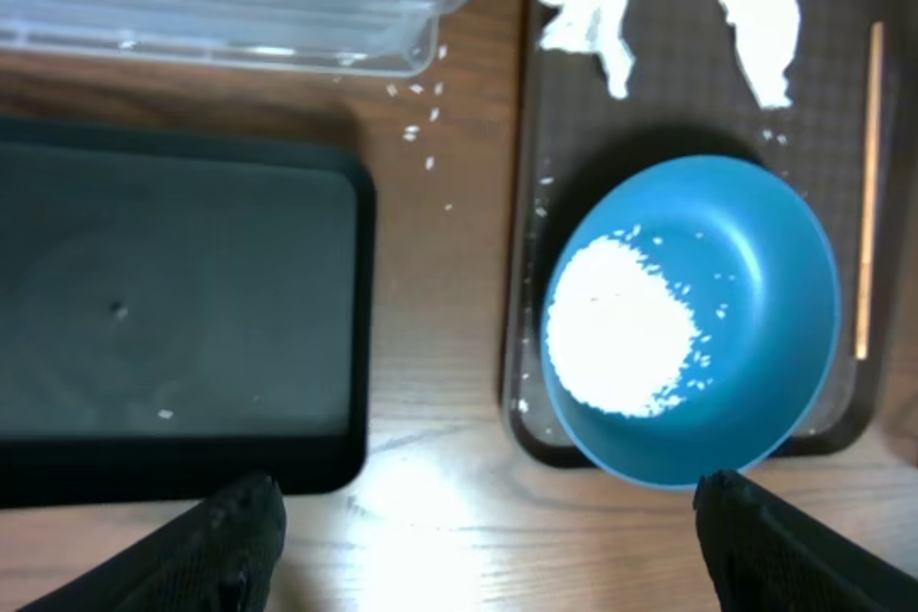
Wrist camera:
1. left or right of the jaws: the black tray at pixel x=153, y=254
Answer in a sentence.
Measured against the claw, the black tray at pixel x=153, y=254 lies left.
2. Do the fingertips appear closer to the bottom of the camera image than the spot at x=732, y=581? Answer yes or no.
No.
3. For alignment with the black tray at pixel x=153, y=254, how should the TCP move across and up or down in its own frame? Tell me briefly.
Go 0.177 m left and 0.031 m down.
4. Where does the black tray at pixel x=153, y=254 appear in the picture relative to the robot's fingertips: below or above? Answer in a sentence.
The black tray at pixel x=153, y=254 appears above the robot's fingertips in the picture.
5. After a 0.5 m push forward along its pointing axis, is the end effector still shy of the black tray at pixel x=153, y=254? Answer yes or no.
No
